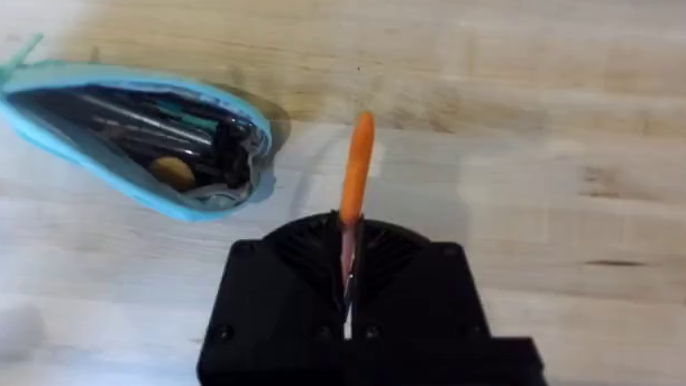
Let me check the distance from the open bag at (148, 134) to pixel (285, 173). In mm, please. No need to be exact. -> ~117 millimetres
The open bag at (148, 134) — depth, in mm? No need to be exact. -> ~335 millimetres
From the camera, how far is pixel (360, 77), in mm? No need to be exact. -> ~365 millimetres
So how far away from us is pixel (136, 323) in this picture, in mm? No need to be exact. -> ~384 millimetres
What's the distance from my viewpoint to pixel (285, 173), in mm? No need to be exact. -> ~373 millimetres
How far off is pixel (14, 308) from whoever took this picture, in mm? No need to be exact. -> ~385 millimetres
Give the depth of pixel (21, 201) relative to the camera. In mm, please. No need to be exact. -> ~379 millimetres
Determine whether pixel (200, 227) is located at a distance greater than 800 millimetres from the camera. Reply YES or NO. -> NO
